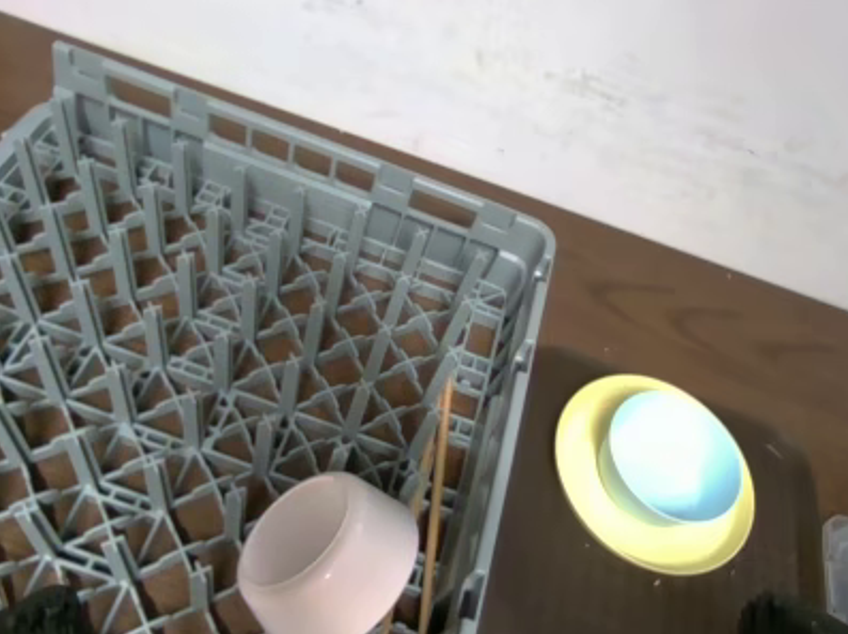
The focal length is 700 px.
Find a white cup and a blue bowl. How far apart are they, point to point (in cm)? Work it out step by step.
White cup: pixel (327, 556), depth ≈ 39.6 cm
Blue bowl: pixel (669, 449), depth ≈ 61.1 cm
Offset in the image plane ≈ 28.0 cm
Depth offset = 61.1 − 39.6 = 21.5 cm
Total distance = √(offset in the image plane² + depth offset²) = √(28.0² + 21.5²) = 35.3 cm
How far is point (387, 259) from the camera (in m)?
0.665
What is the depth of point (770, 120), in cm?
63.6
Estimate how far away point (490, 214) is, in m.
0.612
